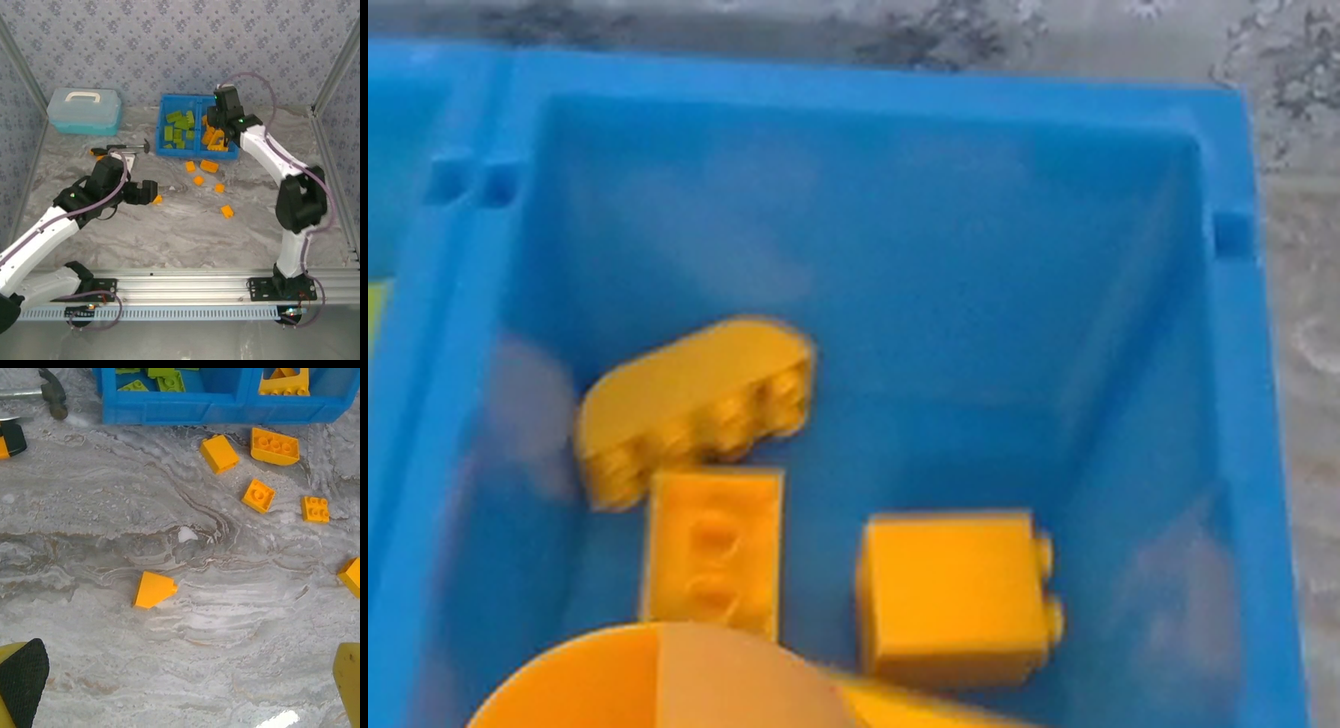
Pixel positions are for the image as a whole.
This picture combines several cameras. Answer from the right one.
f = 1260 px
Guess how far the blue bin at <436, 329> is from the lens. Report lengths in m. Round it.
0.23 metres, roughly.

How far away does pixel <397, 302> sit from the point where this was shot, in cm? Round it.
I'd estimate 23 centimetres.

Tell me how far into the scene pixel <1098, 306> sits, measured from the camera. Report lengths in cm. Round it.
Looks like 31 centimetres.

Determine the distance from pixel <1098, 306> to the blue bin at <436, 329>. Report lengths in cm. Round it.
Best guess: 16 centimetres.

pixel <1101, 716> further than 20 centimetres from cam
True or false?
True

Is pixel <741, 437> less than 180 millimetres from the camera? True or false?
False

